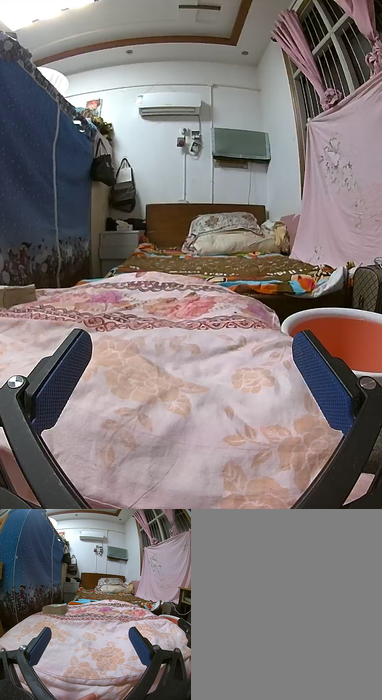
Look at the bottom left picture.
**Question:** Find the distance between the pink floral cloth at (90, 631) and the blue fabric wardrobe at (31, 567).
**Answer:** I'd say 0.88 m.

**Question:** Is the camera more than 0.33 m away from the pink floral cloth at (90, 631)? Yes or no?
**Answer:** No.

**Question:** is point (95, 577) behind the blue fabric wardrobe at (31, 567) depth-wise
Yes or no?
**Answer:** Yes.

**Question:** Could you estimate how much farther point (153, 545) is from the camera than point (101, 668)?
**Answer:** Looks like 1.20 m.

